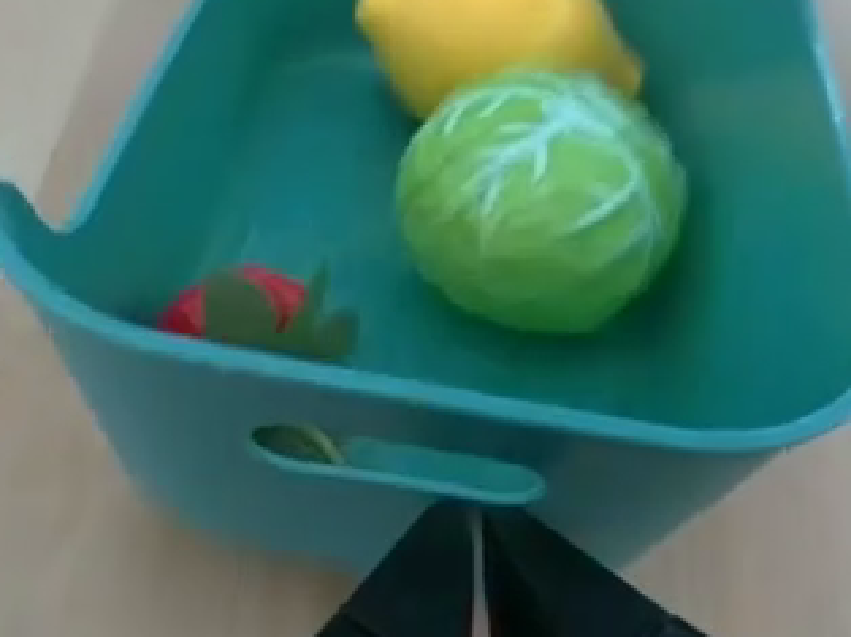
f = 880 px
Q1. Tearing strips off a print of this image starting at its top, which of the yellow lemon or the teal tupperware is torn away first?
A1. The yellow lemon.

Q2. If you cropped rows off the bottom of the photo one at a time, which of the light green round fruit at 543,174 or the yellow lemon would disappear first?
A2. The light green round fruit.

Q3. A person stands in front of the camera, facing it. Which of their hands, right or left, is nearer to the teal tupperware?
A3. Left.

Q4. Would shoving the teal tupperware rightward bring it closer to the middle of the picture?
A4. No.

